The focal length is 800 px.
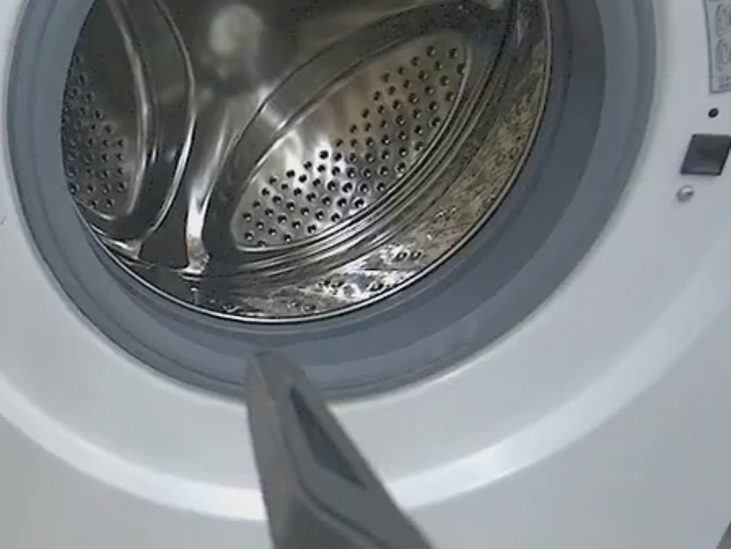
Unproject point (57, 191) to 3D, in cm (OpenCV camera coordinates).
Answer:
(-16.4, -4.7, 41.4)

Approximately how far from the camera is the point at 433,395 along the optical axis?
0.526m

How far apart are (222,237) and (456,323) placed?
393mm

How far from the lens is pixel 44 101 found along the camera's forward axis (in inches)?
15.49

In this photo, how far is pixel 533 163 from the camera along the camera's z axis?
1.661ft

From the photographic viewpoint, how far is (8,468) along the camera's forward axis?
45.6cm

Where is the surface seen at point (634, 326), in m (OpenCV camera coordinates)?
(0.151, 0.032, 0.537)

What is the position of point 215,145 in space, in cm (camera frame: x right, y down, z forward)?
(-14.7, -12.9, 80.1)

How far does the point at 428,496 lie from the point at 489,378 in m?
0.085

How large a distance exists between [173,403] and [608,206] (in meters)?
0.270

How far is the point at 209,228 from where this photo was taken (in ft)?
2.730

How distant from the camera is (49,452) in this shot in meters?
0.457

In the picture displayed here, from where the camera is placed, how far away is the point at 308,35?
0.786 metres

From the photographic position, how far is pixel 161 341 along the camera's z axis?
18.42 inches

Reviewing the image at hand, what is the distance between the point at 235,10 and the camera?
76.1 centimetres
